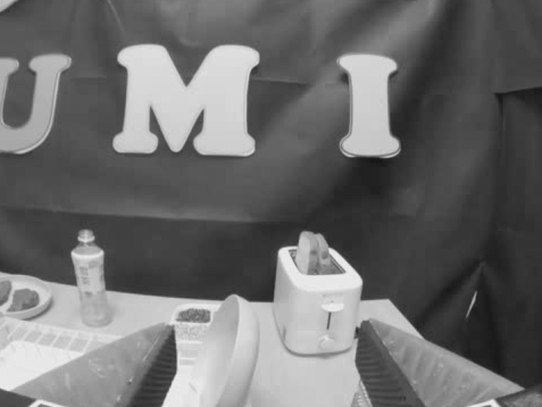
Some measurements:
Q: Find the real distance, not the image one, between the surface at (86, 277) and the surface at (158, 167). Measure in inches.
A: 14.4
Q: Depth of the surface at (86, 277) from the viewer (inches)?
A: 24.2
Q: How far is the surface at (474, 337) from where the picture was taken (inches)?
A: 37.3
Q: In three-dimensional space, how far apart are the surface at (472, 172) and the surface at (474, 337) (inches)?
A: 23.2
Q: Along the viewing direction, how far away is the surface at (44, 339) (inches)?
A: 20.5
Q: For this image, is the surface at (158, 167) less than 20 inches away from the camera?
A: No
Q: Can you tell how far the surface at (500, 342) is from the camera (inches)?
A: 32.2
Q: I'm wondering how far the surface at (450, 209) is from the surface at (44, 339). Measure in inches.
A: 41.0
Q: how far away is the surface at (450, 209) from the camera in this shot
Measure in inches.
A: 37.5
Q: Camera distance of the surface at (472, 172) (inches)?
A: 36.8
